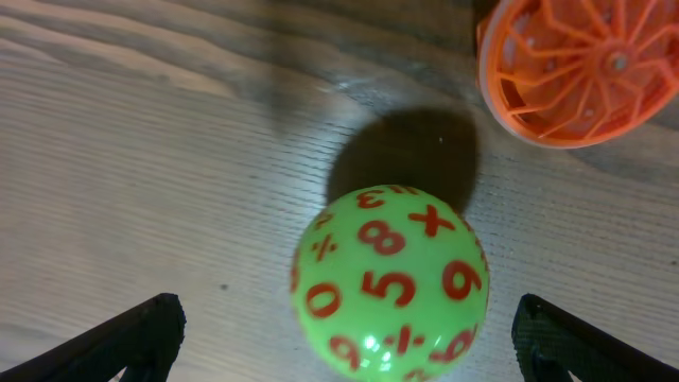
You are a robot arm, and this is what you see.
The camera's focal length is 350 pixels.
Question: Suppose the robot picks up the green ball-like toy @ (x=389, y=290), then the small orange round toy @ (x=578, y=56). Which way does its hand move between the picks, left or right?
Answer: right

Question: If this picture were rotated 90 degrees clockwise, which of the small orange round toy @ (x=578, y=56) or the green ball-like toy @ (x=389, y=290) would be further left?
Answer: the green ball-like toy

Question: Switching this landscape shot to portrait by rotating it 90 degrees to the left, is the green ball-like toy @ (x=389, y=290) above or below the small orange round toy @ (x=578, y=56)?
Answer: below

